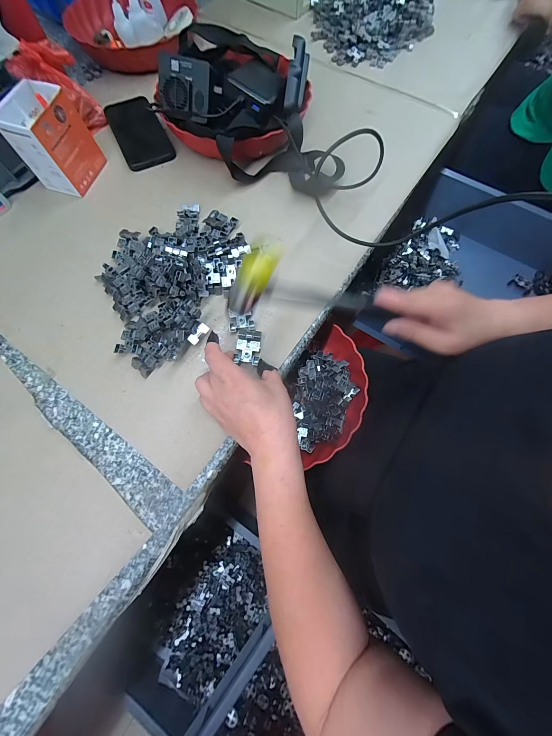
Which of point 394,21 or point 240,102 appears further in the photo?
point 394,21

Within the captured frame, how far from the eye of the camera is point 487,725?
0.129 m

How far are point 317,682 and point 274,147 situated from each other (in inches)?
24.29

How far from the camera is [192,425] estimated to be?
0.325m

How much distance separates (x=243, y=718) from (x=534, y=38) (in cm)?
158.2

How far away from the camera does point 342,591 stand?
253mm

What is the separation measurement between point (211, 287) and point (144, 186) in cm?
23.7

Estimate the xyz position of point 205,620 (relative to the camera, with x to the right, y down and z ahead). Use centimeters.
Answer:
(-18.0, 63.4, 74.2)

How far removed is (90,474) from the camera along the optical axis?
0.315 m

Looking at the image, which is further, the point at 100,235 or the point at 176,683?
the point at 176,683

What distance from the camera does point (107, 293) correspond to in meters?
0.375

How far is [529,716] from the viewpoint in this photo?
0.386 ft

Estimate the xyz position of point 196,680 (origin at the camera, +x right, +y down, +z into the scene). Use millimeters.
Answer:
(-200, 782, 744)

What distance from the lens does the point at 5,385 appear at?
0.347m

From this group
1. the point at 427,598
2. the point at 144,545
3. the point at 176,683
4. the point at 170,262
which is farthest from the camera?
the point at 176,683

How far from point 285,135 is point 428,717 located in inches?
23.81

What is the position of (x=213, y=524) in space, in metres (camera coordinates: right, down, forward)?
(-0.179, 0.445, 0.830)

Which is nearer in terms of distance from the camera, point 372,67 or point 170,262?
point 170,262

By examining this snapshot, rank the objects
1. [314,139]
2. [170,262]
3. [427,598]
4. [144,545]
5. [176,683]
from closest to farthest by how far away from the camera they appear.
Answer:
[427,598] → [144,545] → [170,262] → [314,139] → [176,683]

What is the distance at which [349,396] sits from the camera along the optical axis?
0.411m

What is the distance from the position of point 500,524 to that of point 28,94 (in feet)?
2.287

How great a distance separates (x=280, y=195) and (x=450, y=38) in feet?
1.918

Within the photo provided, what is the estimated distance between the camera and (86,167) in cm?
43.3
